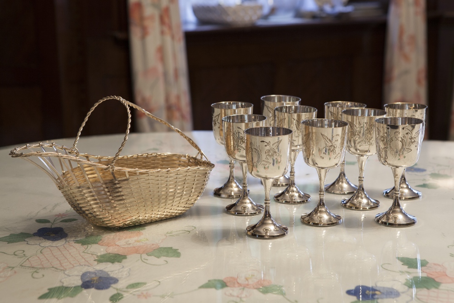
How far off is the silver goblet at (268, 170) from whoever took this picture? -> Close to 106.8 cm.
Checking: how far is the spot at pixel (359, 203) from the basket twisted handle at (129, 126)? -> 36.3 cm
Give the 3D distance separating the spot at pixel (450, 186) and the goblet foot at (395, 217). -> roughly 20.1 cm
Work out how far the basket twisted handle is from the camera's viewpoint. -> Depth: 111.8 cm.
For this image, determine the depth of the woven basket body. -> 108.9 cm.
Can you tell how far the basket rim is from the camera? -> It's roughly 105.9 cm from the lens.
